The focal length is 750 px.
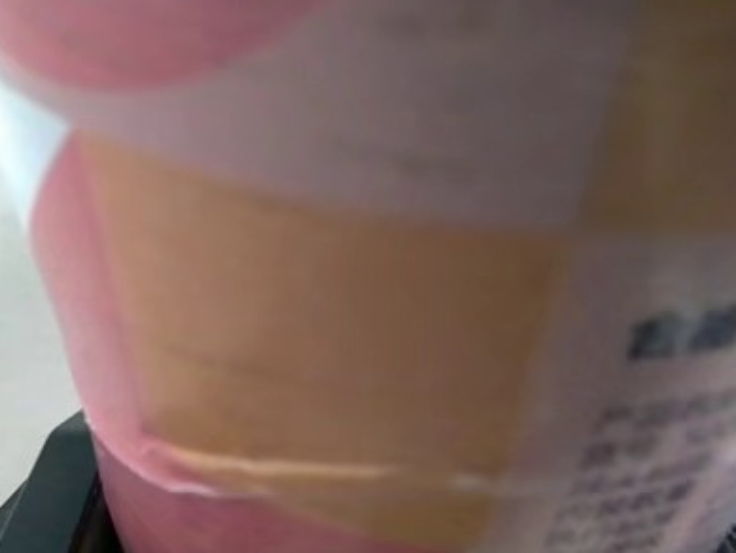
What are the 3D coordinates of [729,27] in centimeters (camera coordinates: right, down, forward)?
(1.8, -1.3, 4.0)

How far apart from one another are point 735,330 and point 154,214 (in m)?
0.039

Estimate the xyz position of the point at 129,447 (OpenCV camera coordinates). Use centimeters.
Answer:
(-1.8, 1.3, 5.3)

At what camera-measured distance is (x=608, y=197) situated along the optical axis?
4.4 cm

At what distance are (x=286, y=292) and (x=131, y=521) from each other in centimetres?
2.5

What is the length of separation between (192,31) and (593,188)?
0.024 m

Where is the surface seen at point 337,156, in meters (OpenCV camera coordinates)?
(-0.002, -0.007, 0.043)

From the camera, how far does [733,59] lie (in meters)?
0.041

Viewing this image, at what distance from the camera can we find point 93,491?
2.53 inches

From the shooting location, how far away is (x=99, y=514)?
6.3 centimetres

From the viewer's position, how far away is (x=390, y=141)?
1.66 inches

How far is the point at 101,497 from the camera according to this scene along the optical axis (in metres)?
0.064

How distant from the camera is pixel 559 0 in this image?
0.039m

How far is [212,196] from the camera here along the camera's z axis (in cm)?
4.6

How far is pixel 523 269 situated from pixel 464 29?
0.015 m

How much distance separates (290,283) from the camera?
4.8cm
